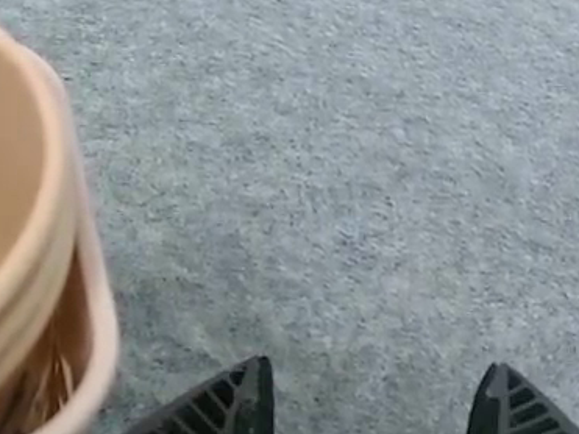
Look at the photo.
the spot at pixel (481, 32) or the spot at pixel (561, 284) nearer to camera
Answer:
spot at pixel (561, 284)
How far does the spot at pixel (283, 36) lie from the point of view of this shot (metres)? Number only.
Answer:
0.339
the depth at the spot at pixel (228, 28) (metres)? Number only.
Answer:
0.337
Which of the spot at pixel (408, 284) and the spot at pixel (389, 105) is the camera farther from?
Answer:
spot at pixel (389, 105)
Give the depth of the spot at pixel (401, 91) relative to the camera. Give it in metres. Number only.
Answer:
0.330
